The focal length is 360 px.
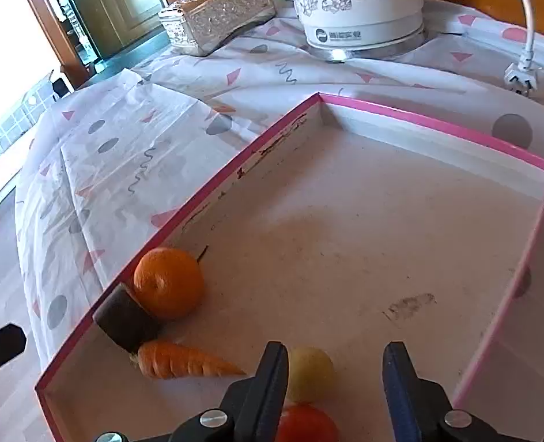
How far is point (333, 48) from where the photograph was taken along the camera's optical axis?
0.369 m

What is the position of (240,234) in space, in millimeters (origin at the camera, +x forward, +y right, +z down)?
(232, -21, 8)

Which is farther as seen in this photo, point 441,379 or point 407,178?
point 407,178

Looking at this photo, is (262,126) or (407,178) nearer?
(407,178)

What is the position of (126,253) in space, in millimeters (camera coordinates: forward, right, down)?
(265, -116, 23)

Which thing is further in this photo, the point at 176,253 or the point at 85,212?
the point at 85,212

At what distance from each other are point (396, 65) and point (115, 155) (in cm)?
32.2

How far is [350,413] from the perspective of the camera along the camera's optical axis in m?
0.140

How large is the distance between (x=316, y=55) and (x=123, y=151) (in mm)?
255

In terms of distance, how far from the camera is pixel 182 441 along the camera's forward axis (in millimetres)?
66

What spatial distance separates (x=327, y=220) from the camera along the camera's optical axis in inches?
8.53

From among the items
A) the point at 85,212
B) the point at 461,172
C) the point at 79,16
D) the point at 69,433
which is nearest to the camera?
the point at 69,433

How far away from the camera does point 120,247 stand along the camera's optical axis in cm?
27.2

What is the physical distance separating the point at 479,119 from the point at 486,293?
13.6 cm

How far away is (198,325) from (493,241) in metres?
0.175

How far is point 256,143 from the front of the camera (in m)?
0.248

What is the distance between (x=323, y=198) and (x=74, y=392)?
0.699 ft

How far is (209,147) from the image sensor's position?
32.3 centimetres

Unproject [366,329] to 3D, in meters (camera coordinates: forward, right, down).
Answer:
(0.164, 0.046, 0.053)

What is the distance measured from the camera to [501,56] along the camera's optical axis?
296 mm

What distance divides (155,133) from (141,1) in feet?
14.108

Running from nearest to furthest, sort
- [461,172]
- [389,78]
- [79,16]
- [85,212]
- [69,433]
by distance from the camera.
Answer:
[69,433] → [461,172] → [389,78] → [85,212] → [79,16]

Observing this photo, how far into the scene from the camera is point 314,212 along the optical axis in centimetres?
22.4
